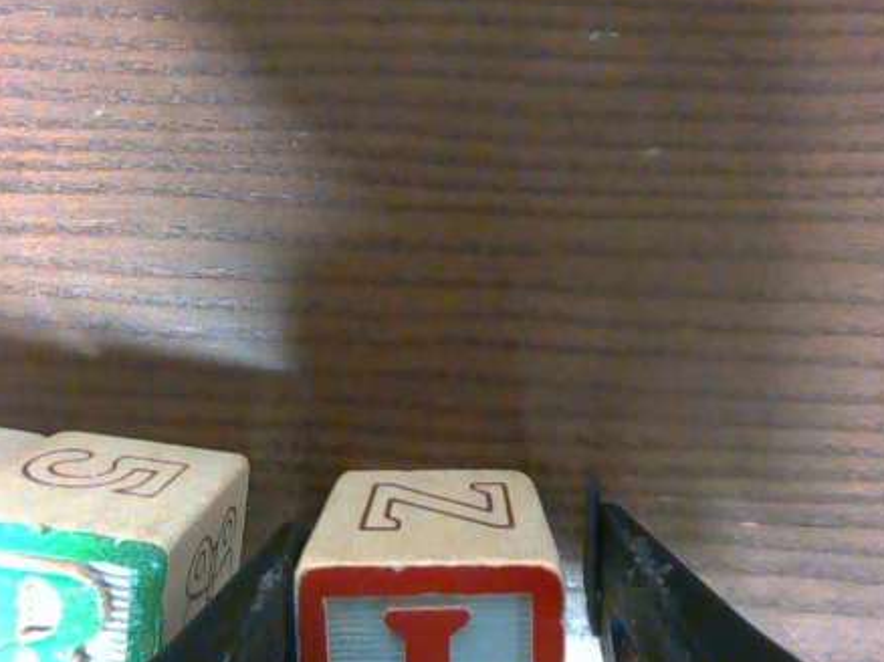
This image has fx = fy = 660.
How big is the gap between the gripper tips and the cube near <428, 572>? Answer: Something like 2.4 cm.
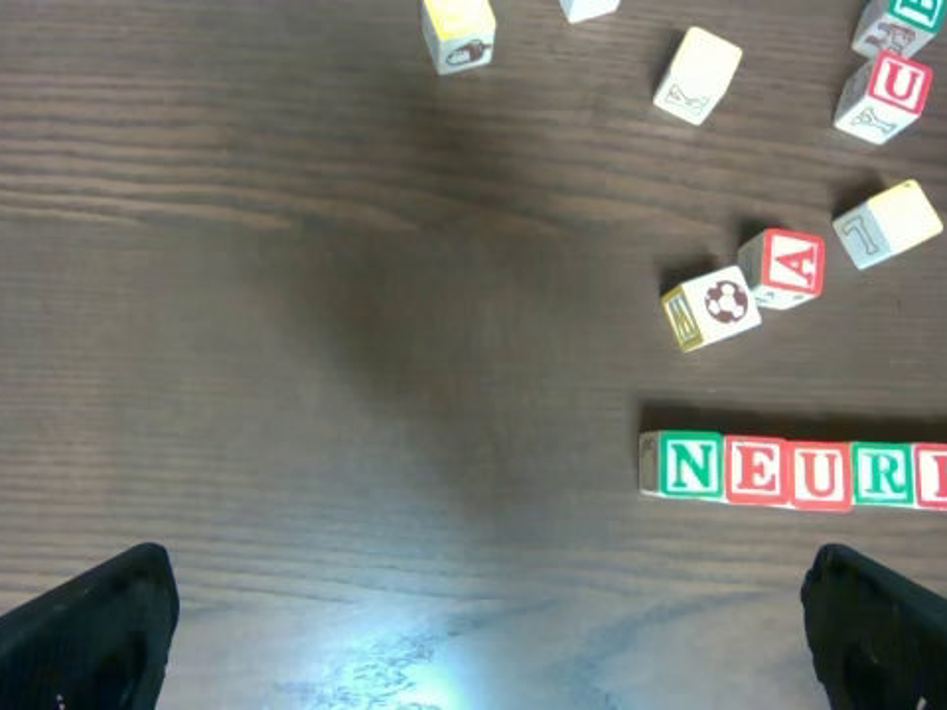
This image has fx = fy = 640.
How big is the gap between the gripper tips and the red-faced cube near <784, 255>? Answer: Something like 26.7 cm.
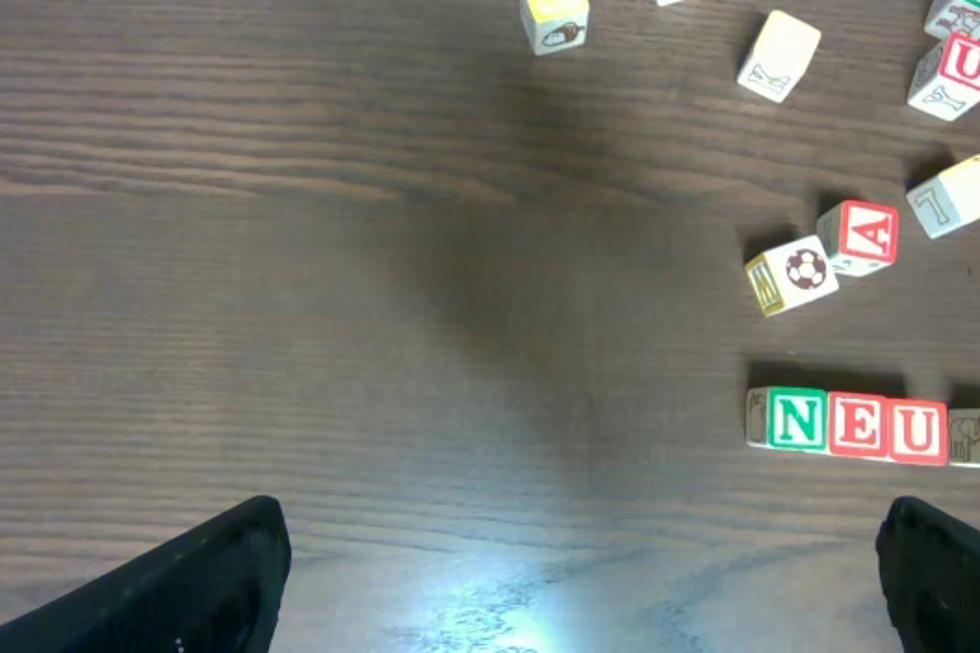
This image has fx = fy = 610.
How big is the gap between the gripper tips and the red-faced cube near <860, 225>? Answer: Something like 26.8 cm.
